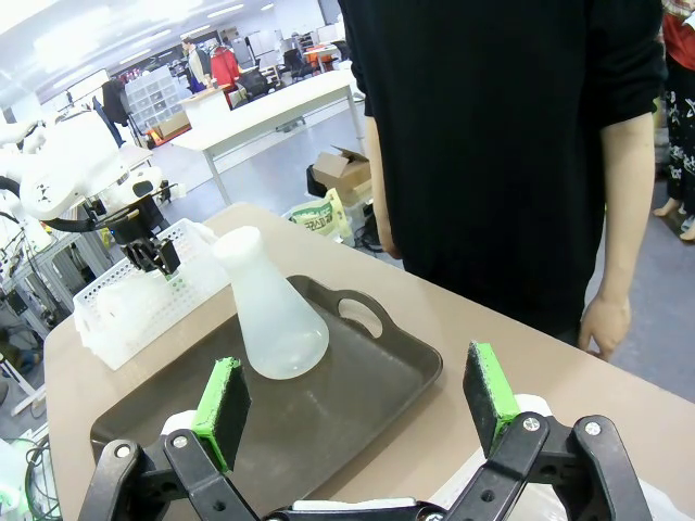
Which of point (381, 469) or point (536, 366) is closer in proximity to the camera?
point (381, 469)

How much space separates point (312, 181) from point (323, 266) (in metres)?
1.87

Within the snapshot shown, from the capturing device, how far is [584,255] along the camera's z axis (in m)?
0.44

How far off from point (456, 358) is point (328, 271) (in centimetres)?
25.7

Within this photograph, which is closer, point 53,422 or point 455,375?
point 455,375

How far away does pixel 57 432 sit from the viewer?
1.520 feet

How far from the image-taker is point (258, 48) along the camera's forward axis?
523.6 centimetres

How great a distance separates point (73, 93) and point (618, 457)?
6.26 m

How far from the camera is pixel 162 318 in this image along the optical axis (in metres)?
0.58

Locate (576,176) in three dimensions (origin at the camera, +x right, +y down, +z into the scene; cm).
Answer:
(25.1, -10.2, 37.6)

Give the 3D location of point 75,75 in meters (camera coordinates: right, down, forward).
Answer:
(-3.798, -2.698, 4.053)

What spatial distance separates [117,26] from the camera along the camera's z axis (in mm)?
4020

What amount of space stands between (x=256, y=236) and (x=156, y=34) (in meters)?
5.82

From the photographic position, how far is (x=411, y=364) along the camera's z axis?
415 millimetres

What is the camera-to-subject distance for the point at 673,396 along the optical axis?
278 millimetres

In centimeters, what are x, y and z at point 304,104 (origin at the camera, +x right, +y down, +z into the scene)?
(-22.6, -85.2, 191.6)

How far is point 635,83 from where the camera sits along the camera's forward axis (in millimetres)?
291

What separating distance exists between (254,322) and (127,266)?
44.7cm

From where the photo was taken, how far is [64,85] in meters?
4.04

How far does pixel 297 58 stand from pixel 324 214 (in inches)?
178.35

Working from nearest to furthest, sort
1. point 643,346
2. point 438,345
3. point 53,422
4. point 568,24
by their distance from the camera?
point 568,24 → point 438,345 → point 53,422 → point 643,346

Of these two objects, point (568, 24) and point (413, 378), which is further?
point (413, 378)

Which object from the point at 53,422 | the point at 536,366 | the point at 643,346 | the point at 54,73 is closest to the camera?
the point at 536,366
